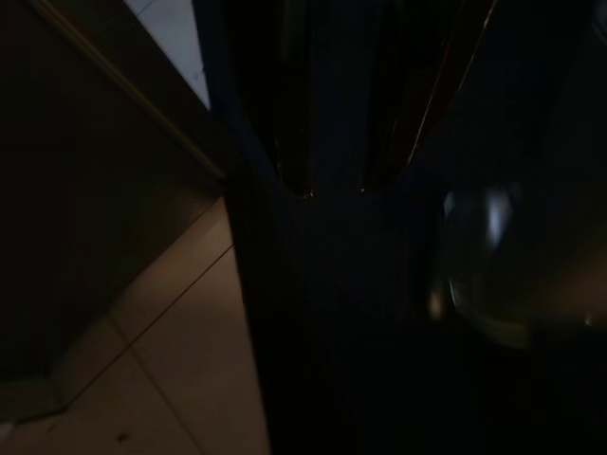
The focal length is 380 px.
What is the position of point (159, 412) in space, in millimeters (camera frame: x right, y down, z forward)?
(-287, 351, 721)

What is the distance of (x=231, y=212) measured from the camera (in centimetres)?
77.5

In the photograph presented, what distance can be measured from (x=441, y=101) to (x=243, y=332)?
0.687m

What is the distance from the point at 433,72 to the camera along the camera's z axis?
0.212 feet

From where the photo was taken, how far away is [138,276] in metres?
0.791

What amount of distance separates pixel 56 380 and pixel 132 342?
8.45 inches

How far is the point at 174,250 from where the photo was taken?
31.14 inches

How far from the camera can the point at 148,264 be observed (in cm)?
76.4

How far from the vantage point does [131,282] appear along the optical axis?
2.561 ft

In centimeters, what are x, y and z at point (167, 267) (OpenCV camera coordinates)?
(-29.4, 7.4, 78.7)

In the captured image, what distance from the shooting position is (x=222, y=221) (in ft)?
2.535

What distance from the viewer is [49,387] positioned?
31.14 inches

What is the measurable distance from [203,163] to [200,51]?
41.2 centimetres

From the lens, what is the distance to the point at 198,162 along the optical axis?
656 millimetres

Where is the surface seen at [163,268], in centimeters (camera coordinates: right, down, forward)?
(-30.3, 7.6, 78.9)
